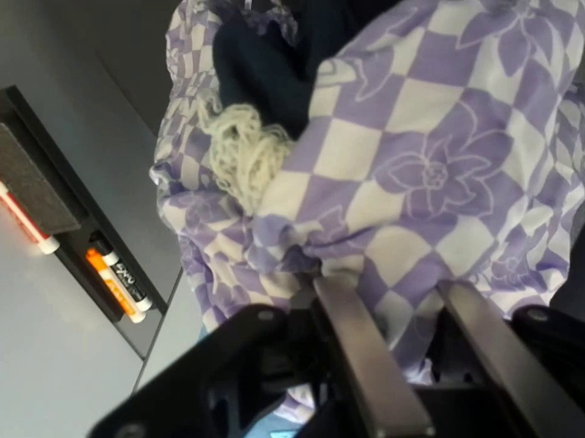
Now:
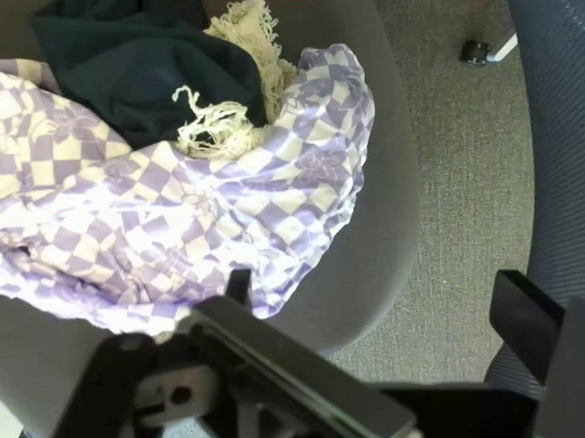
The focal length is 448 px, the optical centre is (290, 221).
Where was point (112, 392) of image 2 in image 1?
on the gripper
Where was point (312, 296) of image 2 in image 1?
hidden
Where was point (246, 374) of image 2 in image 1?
on the gripper
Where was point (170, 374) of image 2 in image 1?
on the gripper
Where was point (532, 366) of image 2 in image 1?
on the gripper
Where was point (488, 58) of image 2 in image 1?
out of view
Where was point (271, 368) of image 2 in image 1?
on the gripper
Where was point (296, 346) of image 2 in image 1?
on the gripper
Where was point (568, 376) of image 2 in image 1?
on the gripper
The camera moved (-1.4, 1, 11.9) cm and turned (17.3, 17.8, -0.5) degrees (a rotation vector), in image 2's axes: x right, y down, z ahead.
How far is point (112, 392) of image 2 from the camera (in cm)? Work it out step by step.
Same point in image 1: it moves with the camera, so can't triangulate
Estimated depth ≈ 8.5 cm
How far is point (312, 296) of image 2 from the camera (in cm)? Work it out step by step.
Same point in image 1: hidden, so can't triangulate
Estimated depth ≈ 46.5 cm
